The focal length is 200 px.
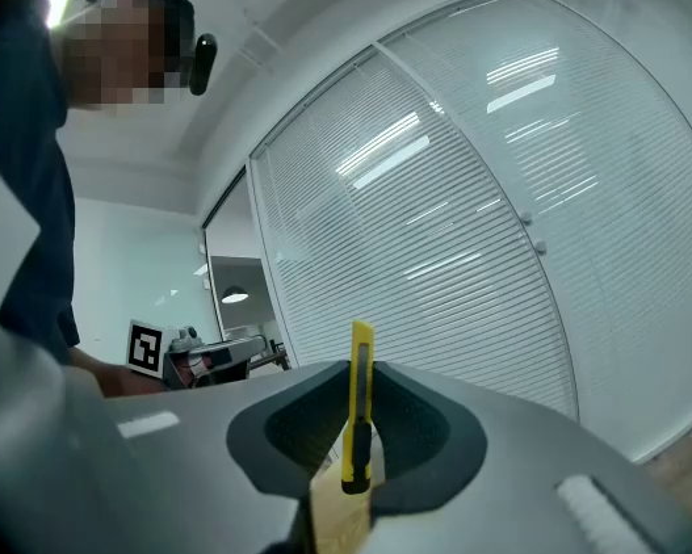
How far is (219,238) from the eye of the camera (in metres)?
2.096

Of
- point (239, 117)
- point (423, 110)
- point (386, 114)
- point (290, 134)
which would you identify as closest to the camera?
point (423, 110)

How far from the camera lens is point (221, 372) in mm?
251

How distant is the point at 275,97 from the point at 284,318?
1.569m

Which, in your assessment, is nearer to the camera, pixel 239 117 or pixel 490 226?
pixel 490 226

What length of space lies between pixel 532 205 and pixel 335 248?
76.5 centimetres

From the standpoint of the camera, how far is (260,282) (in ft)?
9.604

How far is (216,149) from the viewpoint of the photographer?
1.668m

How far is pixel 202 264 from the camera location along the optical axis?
1716 millimetres

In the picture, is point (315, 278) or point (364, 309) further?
point (315, 278)

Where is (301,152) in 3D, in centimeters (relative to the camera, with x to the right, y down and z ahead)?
(-26.5, -70.5, 100.7)

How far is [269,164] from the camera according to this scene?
1.170 m

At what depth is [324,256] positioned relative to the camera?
0.912m

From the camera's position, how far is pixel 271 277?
1107 mm

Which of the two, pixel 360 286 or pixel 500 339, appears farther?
pixel 360 286

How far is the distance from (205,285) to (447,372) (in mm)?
1989

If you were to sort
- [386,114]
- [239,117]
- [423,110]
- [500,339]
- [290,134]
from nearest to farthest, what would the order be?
[500,339] → [423,110] → [386,114] → [290,134] → [239,117]

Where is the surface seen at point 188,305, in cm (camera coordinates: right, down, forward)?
(-139.7, 26.2, 152.2)

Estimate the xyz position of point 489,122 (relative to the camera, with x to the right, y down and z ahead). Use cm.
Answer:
(50.2, -54.7, 48.3)

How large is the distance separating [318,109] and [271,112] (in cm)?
48.9

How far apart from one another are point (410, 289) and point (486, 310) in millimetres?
270

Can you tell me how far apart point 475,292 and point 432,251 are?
20.1 cm

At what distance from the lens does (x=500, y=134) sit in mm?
467
